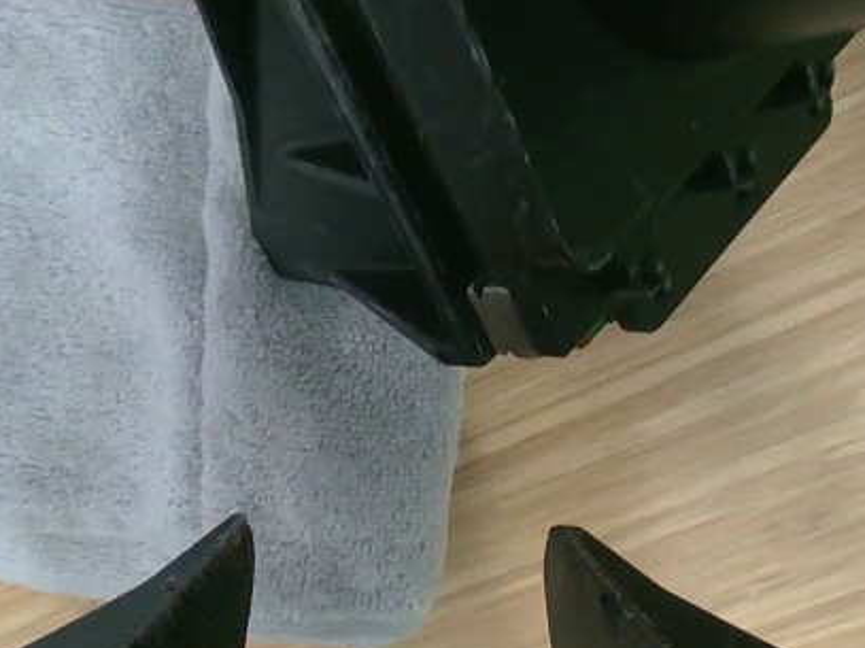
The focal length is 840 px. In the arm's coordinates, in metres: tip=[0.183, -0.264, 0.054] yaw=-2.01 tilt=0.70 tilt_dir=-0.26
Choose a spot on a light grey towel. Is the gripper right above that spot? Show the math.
Light grey towel: pixel (28, 353)
Spot straight below the gripper: (424, 510)
Gap right in the image ≈ -0.090 m
Gap up in the image ≈ 0.031 m
Image right, in the arm's axes = (cos(yaw), sin(yaw)) = (cos(-2.01), sin(-2.01)) = (-0.425, -0.905)
Image up, in the arm's axes = (-sin(yaw), cos(yaw)) = (0.905, -0.425)
Move = gap right × image right + gap up × image up = -0.090 × (-0.425, -0.905) + 0.031 × (0.905, -0.425) = (0.066, 0.068) m
Target = tip + move = (0.183, -0.264) + (0.066, 0.068) = (0.249, -0.196) m
Distance to move = √(0.066² + 0.068²) = 0.095 m
Lined up (within 0.02 m)? 0.095 ≥ 0.02, so no
